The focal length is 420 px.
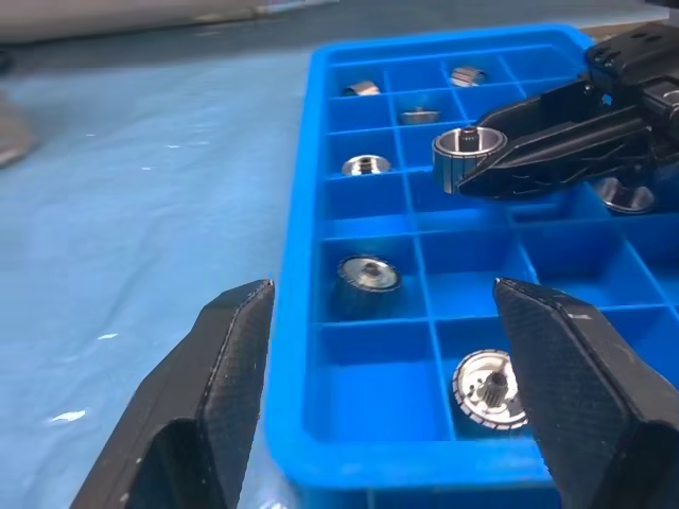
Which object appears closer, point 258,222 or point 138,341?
point 138,341

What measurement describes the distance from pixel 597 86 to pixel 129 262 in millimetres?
294

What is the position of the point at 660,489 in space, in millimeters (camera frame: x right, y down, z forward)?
(45, 32, 57)

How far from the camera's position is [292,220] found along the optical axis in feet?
0.69

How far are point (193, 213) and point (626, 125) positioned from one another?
273 mm

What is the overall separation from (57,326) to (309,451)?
208 millimetres

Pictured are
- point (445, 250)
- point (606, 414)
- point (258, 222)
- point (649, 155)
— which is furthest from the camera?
point (258, 222)

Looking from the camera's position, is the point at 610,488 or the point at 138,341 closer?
the point at 610,488

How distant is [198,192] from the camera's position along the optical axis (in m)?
0.33

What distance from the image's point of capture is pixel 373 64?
1.209 ft

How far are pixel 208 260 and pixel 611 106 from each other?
240 mm

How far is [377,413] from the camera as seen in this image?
0.18 meters

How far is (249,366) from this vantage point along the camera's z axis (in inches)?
3.16

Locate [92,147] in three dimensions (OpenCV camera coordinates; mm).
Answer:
(-249, -113, 413)

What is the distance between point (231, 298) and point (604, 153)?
0.532 ft

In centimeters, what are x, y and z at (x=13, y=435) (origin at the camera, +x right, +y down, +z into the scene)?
(-16.4, 8.9, 20.6)

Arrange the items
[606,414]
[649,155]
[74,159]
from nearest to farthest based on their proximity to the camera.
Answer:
1. [606,414]
2. [649,155]
3. [74,159]

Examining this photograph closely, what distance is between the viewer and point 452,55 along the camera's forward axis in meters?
0.36

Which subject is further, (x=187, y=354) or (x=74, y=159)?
(x=74, y=159)

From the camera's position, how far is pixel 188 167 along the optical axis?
0.36 metres

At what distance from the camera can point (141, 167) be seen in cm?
37.5

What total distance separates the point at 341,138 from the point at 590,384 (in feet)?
0.86

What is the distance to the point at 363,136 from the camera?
301mm
